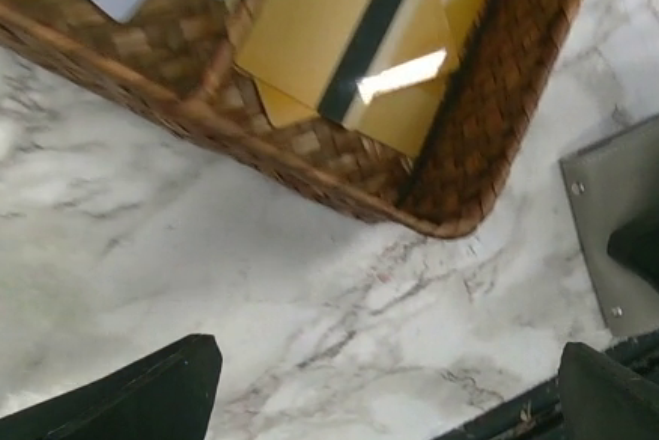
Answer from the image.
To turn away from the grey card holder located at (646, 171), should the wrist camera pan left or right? left
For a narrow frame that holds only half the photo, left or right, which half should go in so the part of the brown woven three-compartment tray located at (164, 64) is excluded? right
